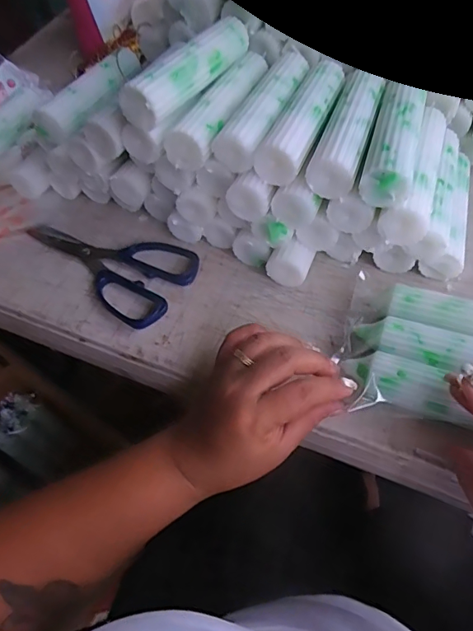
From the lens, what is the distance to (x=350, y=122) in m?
0.341

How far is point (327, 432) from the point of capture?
33.6 cm

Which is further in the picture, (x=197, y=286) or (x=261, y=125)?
(x=197, y=286)

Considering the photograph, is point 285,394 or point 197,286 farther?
point 197,286

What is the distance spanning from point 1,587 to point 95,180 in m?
0.315

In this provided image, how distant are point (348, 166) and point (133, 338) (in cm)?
20.9

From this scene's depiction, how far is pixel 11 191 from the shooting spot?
49.3 cm

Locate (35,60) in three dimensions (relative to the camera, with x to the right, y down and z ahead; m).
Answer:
(-0.271, -0.345, 0.637)

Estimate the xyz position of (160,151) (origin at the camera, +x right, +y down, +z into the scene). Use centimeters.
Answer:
(-5.9, -12.7, 36.3)

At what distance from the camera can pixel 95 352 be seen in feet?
1.275

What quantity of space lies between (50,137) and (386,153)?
30.2cm

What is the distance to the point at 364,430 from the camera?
32.8cm

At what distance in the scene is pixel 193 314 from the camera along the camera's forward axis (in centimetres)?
39.4

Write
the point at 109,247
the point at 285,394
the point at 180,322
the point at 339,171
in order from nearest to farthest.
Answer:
the point at 285,394 < the point at 339,171 < the point at 180,322 < the point at 109,247

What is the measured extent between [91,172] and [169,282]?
11.4 cm

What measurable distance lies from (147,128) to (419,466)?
308 mm

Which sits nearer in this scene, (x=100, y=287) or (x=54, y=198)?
(x=100, y=287)

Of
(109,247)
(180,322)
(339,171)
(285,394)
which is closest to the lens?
(285,394)

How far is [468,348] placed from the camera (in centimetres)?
32.0

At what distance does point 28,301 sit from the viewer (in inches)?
16.05

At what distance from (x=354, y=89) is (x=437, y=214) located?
0.118 meters

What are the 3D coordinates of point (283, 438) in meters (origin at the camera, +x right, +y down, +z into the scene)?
(0.031, 0.082, 0.313)

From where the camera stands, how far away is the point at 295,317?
0.382 m
